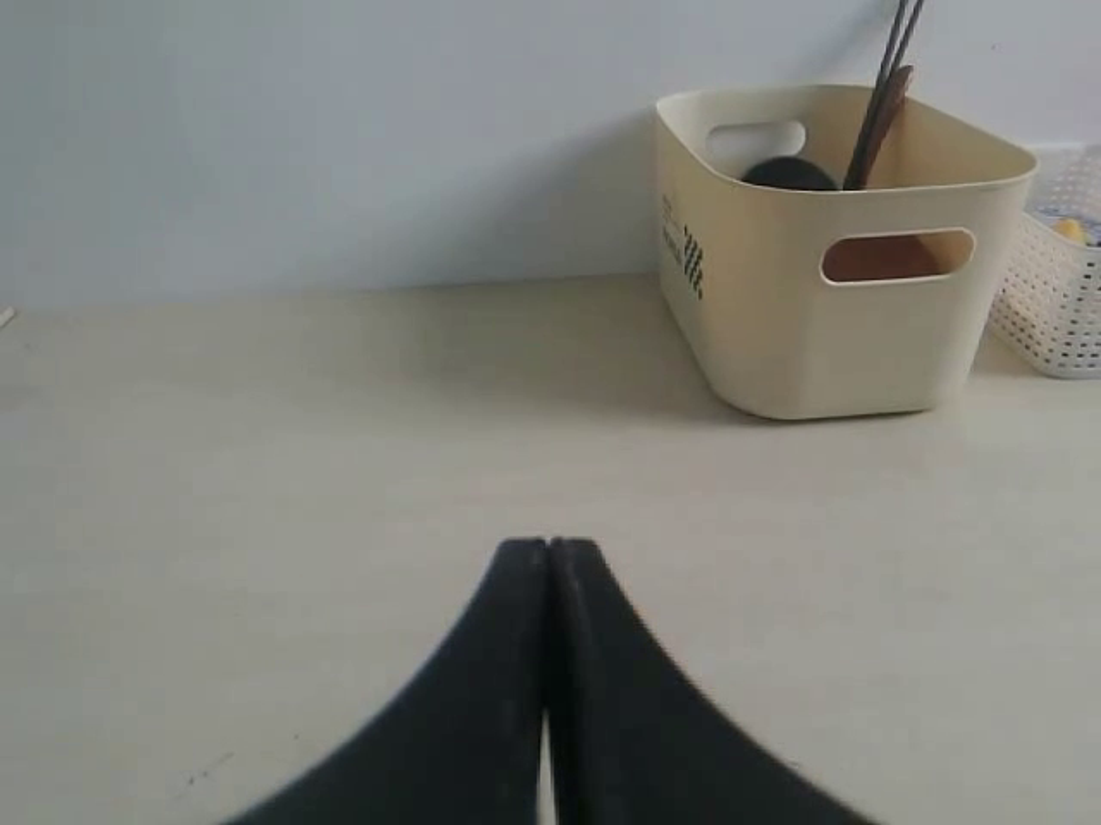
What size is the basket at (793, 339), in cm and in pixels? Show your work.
Actual size ≈ 22.5 cm
Opposite edges: (661, 252), (1007, 252)
Size in the image = 1007 - 661 = 346 px
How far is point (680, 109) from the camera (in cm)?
62.6
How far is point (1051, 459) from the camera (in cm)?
46.4
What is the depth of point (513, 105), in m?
0.621
